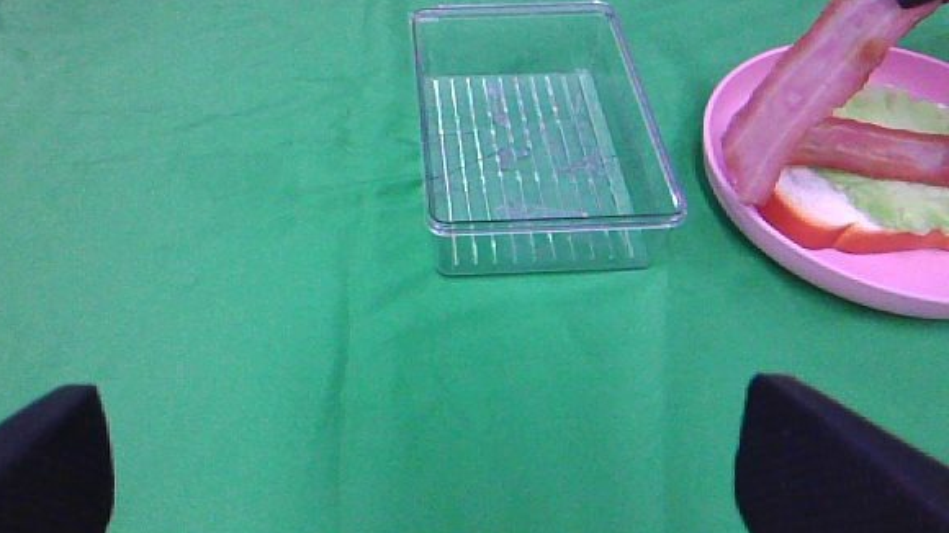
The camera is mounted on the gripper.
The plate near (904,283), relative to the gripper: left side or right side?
right
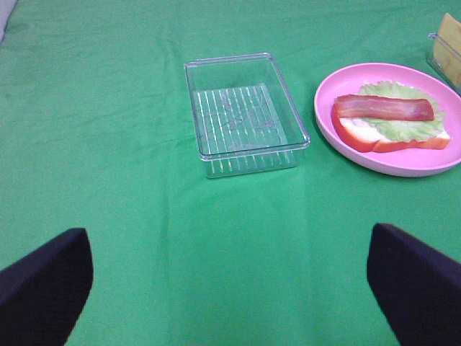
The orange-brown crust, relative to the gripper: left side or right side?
right
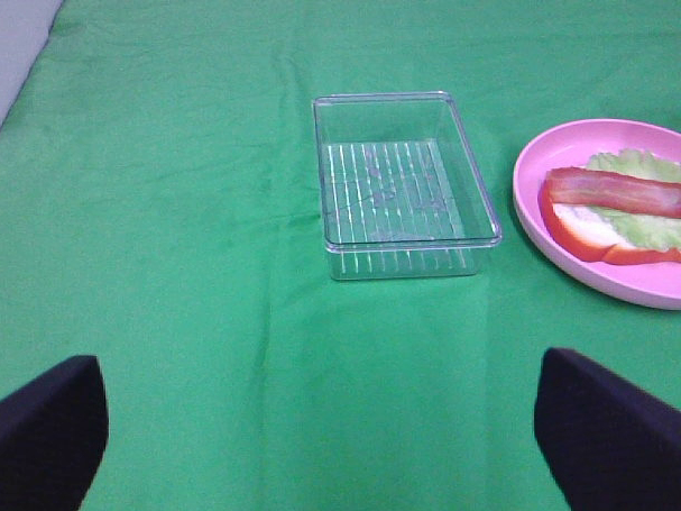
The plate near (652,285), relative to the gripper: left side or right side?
right
